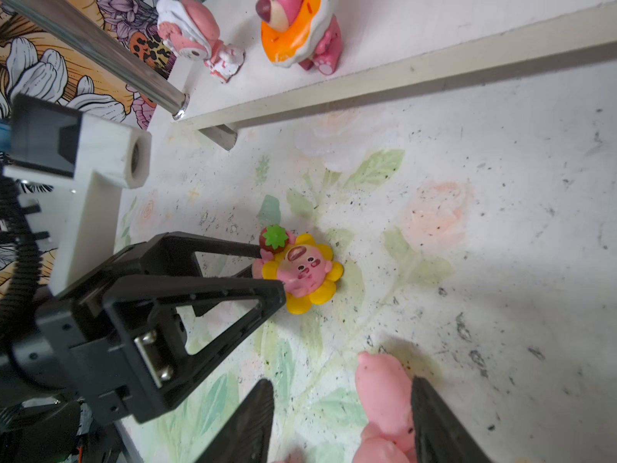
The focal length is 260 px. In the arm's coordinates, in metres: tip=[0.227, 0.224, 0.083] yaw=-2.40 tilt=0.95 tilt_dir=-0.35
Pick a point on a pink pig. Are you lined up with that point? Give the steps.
Pink pig: at (382, 392)
Where the gripper would land if lowered vertically: (392, 377)
Error right in the image ≈ -0.006 m
Error up in the image ≈ -0.007 m
Image right, in the arm's axes = (cos(yaw), sin(yaw)) = (cos(-2.40), sin(-2.40)) = (-0.737, -0.675)
Image up, in the arm's axes = (-sin(yaw), cos(yaw)) = (0.675, -0.737)
Move = error right · image right + error up · image up = -0.006 · (-0.737, -0.675) + (-0.007) · (0.675, -0.737) = (0.000, 0.009) m
Target = tip + move = (0.227, 0.224) + (0.000, 0.009) = (0.227, 0.233) m
Distance to move = √(0.000² + 0.009²) = 0.009 m
Lined up (within 0.02 m)? 0.009 < 0.02, so yes
